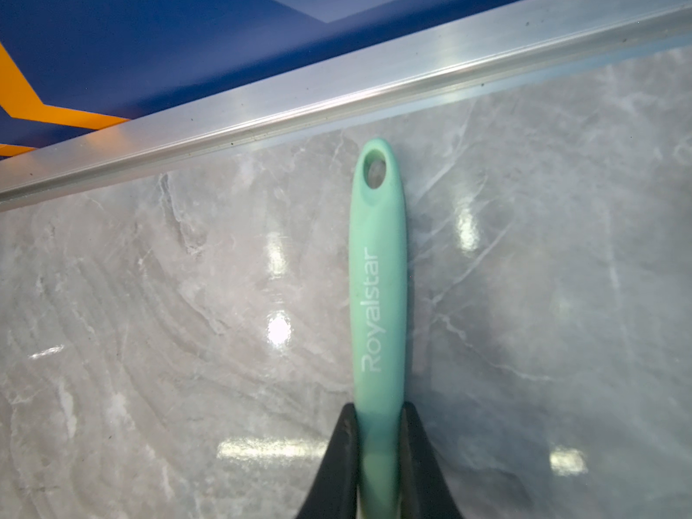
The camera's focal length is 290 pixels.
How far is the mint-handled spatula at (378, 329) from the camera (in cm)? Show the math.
Actual size ≈ 1.7 cm
Opposite edges: (351, 329), (406, 329)
Size in the image = 406 - 351 = 55 px
Depth = focal length × actual size / size in the image = 290 × 1.7 / 55 = 9.0 cm
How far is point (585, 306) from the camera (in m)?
0.09
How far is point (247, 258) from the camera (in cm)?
12.1
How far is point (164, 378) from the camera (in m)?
0.12
